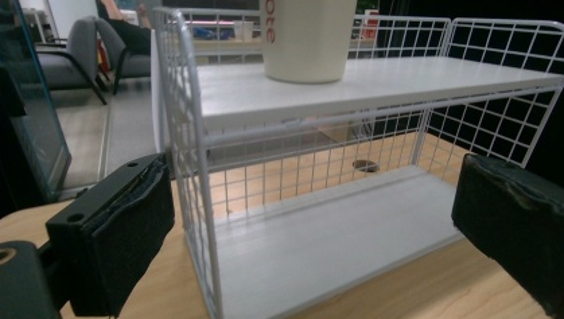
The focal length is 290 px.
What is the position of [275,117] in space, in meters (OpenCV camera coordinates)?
(-0.004, -0.025, 0.174)

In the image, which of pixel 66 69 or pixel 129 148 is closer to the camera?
pixel 129 148

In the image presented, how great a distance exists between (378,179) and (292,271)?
9.26 inches

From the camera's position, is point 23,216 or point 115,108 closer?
point 23,216

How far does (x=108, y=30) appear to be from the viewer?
10.058ft

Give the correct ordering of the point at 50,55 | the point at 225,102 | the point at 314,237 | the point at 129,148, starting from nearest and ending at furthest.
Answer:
the point at 225,102 → the point at 314,237 → the point at 129,148 → the point at 50,55

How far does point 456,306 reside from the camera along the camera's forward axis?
0.943 feet

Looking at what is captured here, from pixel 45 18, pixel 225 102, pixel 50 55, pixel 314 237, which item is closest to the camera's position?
pixel 225 102

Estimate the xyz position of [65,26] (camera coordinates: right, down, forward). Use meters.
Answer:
(-2.677, -1.647, 3.584)

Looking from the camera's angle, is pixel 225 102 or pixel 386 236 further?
pixel 386 236

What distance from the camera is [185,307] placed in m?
0.285

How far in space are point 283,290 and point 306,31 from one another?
0.233 meters

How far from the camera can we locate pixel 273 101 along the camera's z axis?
0.185 m

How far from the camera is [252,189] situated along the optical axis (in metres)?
0.462

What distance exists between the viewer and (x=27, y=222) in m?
0.381

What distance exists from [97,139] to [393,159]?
2.239 meters

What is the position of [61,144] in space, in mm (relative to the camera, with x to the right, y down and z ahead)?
(-1200, -81, 1579)

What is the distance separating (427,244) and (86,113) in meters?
3.036

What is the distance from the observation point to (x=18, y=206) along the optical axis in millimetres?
1149

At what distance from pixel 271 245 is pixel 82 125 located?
261.8 cm

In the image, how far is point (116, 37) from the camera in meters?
3.137

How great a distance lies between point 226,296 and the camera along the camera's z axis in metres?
0.279

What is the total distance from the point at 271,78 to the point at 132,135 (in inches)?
90.60
